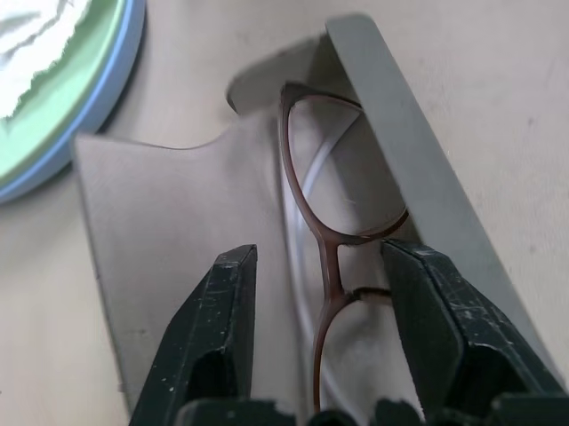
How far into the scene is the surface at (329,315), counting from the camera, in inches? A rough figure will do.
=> Approx. 5 inches
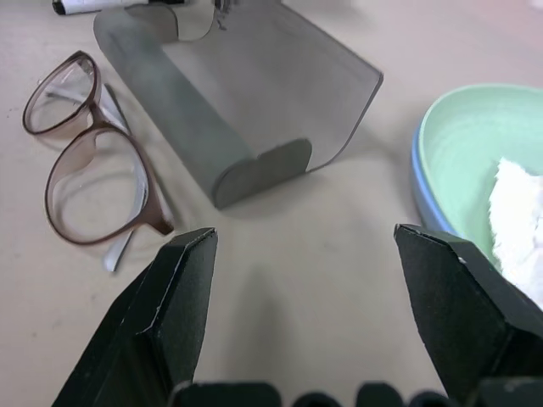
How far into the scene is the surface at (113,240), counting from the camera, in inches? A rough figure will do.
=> Approx. 6 inches
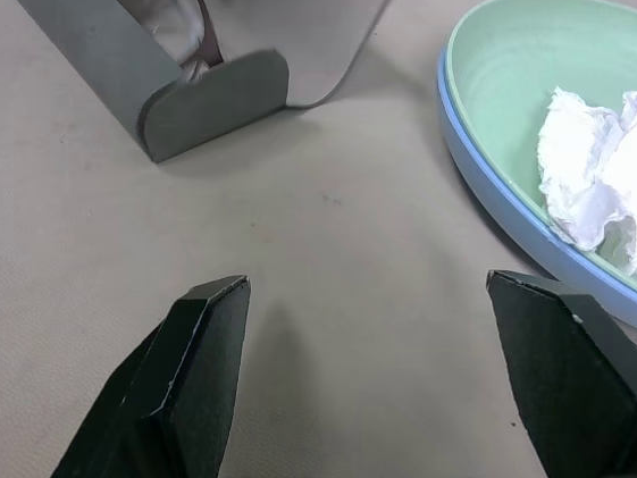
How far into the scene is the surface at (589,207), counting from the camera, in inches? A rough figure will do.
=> Approx. 6 inches
